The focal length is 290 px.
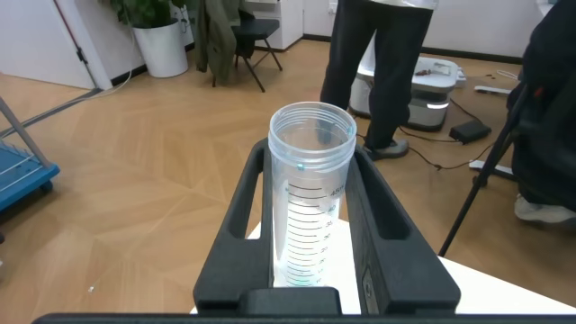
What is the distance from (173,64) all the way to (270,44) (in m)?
0.982

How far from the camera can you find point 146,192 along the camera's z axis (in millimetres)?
1440

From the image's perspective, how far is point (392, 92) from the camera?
1235 millimetres

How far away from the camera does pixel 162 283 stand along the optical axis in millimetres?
1063

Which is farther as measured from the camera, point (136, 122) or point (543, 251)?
point (136, 122)

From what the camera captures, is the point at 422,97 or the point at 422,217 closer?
the point at 422,217

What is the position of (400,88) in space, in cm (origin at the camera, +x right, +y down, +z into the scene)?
(49.6, -30.6, 122.6)

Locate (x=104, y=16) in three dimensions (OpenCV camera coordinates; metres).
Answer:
(-1.361, -1.103, 2.199)

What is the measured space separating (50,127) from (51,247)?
1.155 m

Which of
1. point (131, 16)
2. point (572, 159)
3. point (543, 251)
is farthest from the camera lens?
point (131, 16)

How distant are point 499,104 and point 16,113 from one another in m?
3.482

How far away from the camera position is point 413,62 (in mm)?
1173

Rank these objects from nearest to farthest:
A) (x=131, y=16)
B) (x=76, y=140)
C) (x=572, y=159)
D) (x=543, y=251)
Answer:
1. (x=572, y=159)
2. (x=543, y=251)
3. (x=76, y=140)
4. (x=131, y=16)

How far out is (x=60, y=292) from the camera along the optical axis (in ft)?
3.459

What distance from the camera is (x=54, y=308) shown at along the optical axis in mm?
1008

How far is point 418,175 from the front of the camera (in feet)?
4.682

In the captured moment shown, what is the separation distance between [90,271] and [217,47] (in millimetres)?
1579

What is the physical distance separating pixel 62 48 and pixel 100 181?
1455 millimetres

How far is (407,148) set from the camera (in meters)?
1.546

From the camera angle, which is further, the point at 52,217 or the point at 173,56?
the point at 173,56

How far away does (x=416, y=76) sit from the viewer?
163.8 centimetres

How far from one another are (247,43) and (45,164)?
5.144 feet

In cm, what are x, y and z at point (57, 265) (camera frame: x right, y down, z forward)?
(-90.1, 41.6, 114.7)
